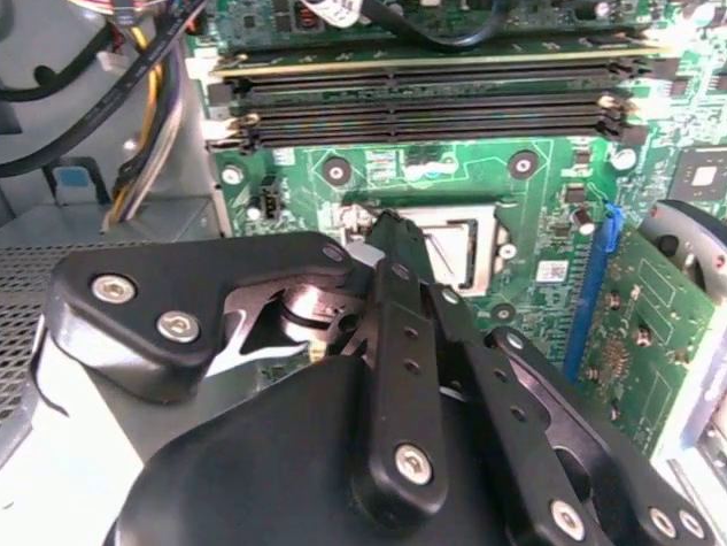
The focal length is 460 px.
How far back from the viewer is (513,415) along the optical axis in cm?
8.4

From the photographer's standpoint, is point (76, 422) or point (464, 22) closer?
point (76, 422)

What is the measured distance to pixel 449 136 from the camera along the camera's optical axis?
0.569 ft

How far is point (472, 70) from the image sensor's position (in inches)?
6.25

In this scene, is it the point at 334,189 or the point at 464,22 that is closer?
the point at 464,22

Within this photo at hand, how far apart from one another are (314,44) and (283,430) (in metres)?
0.14

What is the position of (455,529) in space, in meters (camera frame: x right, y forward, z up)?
(0.013, 0.065, -0.037)

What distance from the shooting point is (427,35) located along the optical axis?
0.429 ft

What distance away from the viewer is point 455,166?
186mm

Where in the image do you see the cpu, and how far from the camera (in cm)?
[462,245], 19.9 cm

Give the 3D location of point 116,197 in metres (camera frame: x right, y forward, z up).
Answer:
(-0.101, 0.185, 0.031)

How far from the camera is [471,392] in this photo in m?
0.09

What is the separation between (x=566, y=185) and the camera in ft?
0.62

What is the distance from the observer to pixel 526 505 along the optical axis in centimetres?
6.6

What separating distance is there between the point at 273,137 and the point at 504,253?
11.1 cm

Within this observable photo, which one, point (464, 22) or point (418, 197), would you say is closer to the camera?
point (464, 22)

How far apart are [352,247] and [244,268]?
0.150 feet
